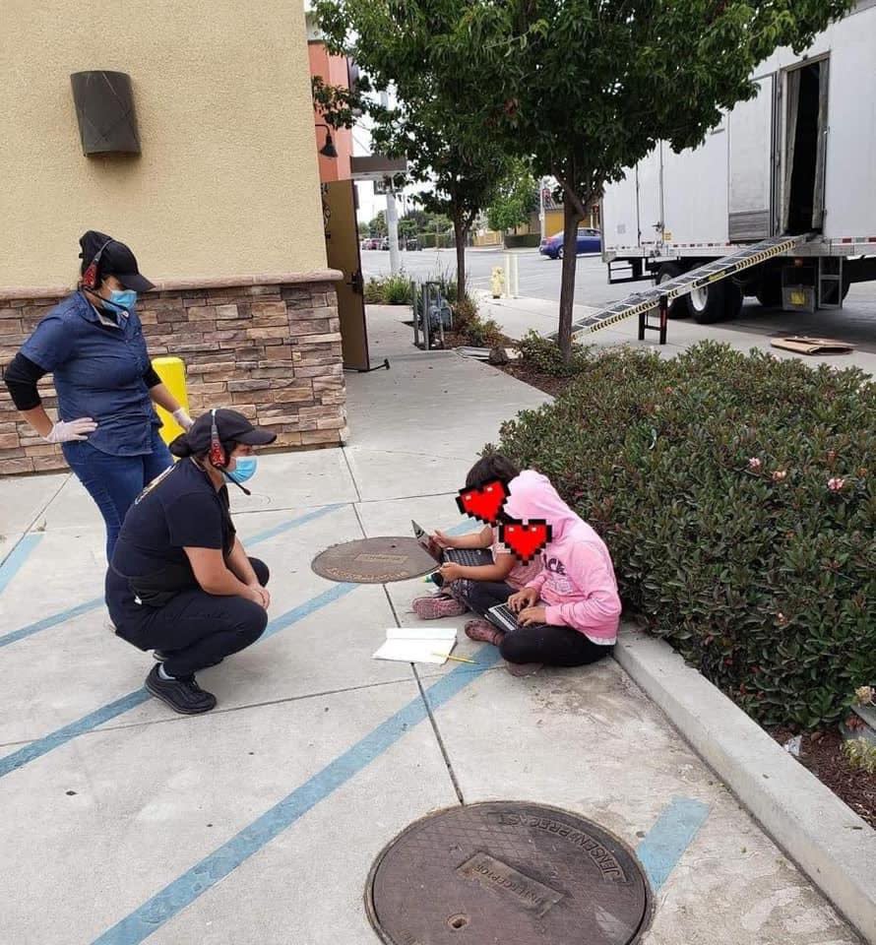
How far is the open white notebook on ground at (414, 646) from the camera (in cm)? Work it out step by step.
Edge pixels: (381, 645), (455, 647)
True size ≈ 33.8 cm
Size in the image = √((455 − 381)² + (647 − 645)²) = 74 px
Focal length ≈ 890 px
Distance from the camera = focal length × true size ÷ size in the image = 890 × 33.8 ÷ 74 = 406.5 cm
